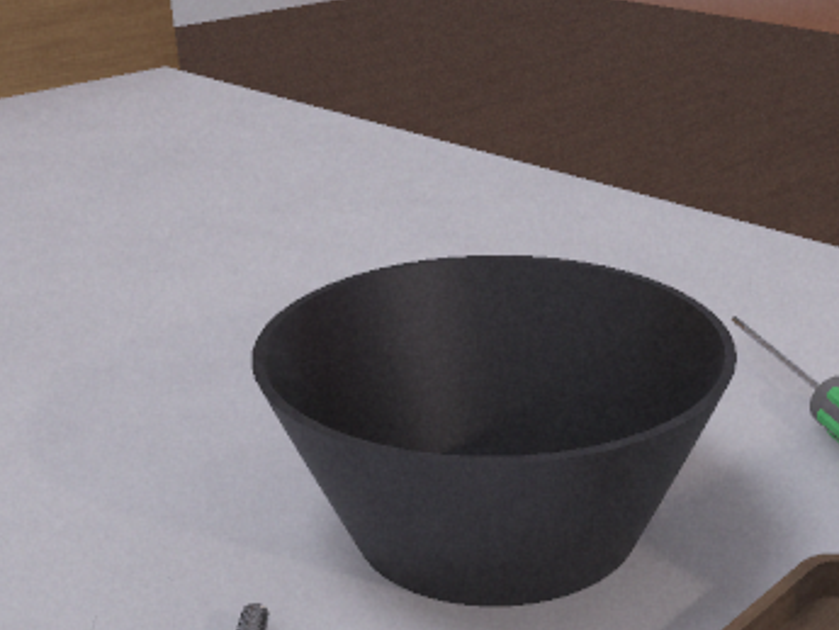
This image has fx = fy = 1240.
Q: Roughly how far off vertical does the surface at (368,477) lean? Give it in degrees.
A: approximately 22°
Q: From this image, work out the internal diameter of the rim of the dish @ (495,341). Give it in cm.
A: approximately 13.7 centimetres
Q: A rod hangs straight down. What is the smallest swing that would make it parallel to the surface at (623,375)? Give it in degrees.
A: approximately 22°
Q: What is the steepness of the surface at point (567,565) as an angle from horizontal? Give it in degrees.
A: approximately 67°
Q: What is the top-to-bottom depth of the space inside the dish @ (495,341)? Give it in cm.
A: approximately 6.1 centimetres
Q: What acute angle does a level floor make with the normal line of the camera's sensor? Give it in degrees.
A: approximately 24°
